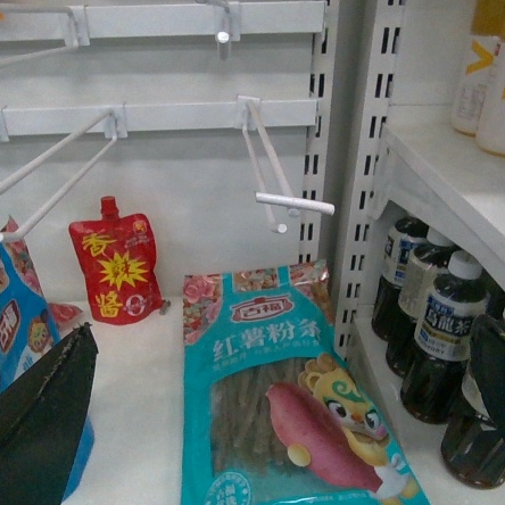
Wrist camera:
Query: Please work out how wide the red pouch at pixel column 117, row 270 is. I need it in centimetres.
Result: Approximately 9.3 cm
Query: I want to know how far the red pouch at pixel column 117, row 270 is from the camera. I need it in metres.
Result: Approximately 0.572 m
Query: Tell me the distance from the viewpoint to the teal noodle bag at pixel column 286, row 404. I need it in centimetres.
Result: Approximately 42.5 cm
